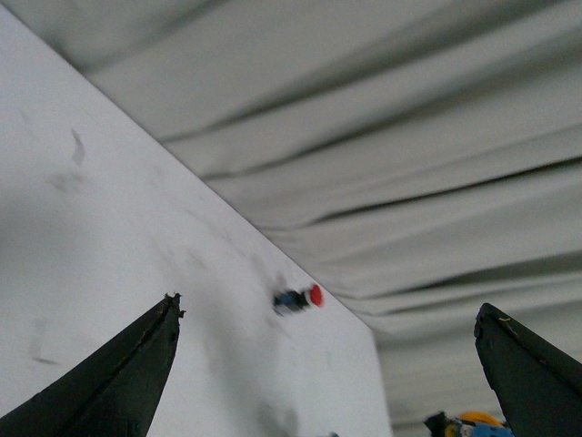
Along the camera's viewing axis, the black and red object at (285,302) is 0.571 meters out.
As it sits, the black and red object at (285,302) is 0.069 meters tall.
